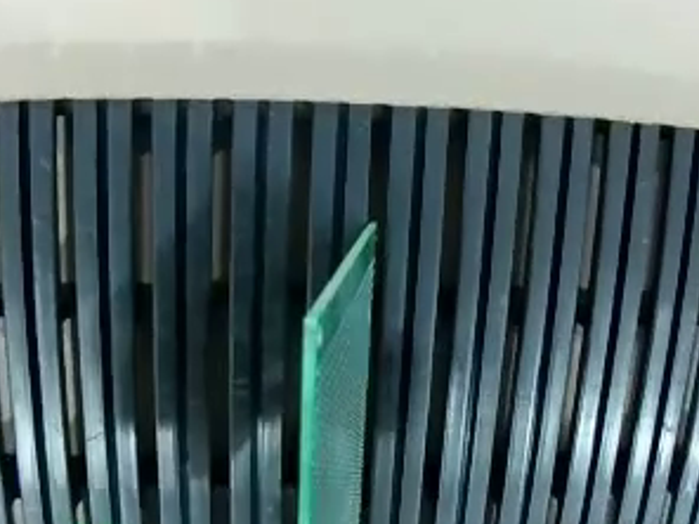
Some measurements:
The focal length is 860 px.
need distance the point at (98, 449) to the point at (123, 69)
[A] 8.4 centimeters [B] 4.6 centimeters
A
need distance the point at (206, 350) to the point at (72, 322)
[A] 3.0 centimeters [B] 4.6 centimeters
A
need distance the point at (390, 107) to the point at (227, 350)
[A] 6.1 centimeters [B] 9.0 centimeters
A
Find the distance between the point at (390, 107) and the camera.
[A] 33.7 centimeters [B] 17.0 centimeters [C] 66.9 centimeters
B
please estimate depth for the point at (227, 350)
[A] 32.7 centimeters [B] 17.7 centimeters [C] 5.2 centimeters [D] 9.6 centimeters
B
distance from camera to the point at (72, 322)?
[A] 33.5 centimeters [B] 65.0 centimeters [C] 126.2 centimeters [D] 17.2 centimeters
D
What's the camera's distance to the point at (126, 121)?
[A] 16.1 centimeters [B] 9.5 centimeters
A
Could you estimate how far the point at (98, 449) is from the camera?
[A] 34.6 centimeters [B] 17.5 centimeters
B
